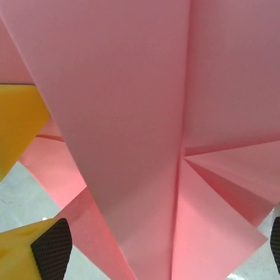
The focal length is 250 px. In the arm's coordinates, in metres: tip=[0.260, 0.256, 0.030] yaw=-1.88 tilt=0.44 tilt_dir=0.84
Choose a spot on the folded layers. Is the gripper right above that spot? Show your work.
Folded layers: pixel (157, 96)
Where the gripper would land: (183, 211)
Gap right in the image ~ -0.007 m
Gap up in the image ~ 0.048 m
Image right, in the arm's axes = (cos(yaw), sin(yaw)) = (cos(-1.88), sin(-1.88)) = (-0.304, -0.953)
Image up, in the arm's axes = (-sin(yaw), cos(yaw)) = (0.953, -0.304)
Move = gap right * image right + gap up * image up = -0.007 * (-0.304, -0.953) + 0.048 * (0.953, -0.304) = (0.048, -0.008) m
Target = tip + move = (0.260, 0.256) + (0.048, -0.008) = (0.308, 0.248) m
Distance to move = sqrt(0.048**2 + (-0.008)**2) = 0.049 m
Lined up (within 0.02 m)? 0.049 >= 0.02, so no
